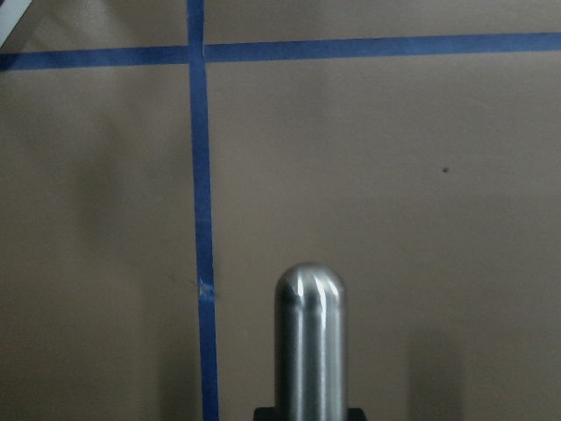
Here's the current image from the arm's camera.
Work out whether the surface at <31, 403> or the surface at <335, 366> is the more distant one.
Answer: Probably the surface at <31, 403>.
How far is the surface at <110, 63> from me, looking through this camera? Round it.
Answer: The surface at <110, 63> sits about 23 cm away.
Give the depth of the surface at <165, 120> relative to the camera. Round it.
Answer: The depth is 23 cm.
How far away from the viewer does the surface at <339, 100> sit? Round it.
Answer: Close to 22 cm.
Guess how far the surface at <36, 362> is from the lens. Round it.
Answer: I'd estimate 25 cm.
